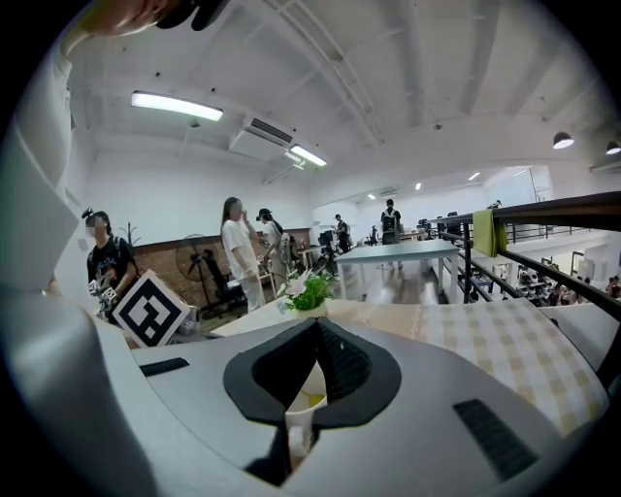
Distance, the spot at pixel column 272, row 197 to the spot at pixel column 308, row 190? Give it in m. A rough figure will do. about 1.7 meters
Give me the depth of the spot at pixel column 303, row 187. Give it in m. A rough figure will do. about 4.8 meters
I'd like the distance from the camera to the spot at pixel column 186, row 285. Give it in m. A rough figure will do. about 2.1 meters
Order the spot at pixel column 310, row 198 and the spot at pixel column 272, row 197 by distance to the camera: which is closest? the spot at pixel column 272, row 197
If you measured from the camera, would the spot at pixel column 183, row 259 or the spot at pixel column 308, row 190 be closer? the spot at pixel column 183, row 259
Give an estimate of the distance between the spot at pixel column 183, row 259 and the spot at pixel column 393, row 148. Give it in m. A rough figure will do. about 5.4 meters
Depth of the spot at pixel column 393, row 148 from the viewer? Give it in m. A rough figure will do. about 3.2 meters
